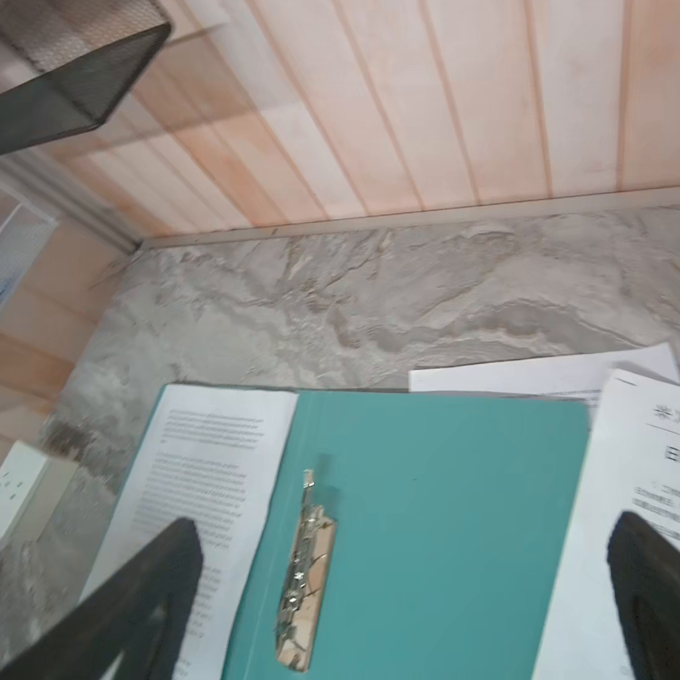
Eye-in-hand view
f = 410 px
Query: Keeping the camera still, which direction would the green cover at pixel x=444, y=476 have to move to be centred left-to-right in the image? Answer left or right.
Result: left
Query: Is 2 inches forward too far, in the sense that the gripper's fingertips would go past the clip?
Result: nope
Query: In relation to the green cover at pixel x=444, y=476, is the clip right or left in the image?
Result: left
